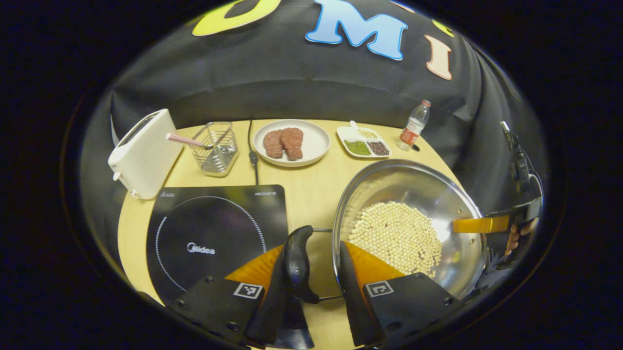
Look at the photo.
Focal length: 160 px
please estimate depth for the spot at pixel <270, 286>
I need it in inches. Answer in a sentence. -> Relative to the camera, the spot at pixel <270, 286> sits at a depth of 2.8 inches.
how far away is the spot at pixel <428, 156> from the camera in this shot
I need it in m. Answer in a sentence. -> Looking through the camera, the spot at pixel <428, 156> is about 0.525 metres away.
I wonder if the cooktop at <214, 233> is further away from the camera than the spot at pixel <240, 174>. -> No.
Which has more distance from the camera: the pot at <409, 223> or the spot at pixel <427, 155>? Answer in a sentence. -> Between the spot at pixel <427, 155> and the pot at <409, 223>, the object deeper in the scene is the spot at pixel <427, 155>.
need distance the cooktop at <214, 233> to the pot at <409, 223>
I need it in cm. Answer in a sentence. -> The real-world distance between the cooktop at <214, 233> and the pot at <409, 223> is approximately 31.5 centimetres.
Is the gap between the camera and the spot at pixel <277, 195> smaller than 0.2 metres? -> No.
